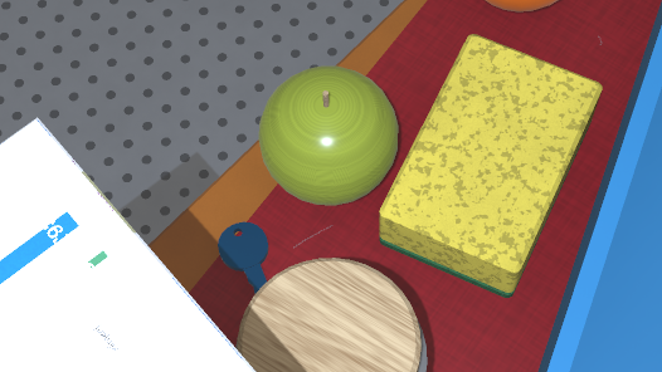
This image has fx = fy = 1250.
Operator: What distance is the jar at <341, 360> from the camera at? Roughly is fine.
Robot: 45 cm
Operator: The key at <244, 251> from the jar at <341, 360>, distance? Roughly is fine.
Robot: 13 cm
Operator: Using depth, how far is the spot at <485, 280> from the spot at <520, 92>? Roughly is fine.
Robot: 9 cm
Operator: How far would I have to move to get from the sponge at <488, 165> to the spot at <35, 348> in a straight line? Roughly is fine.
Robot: 27 cm
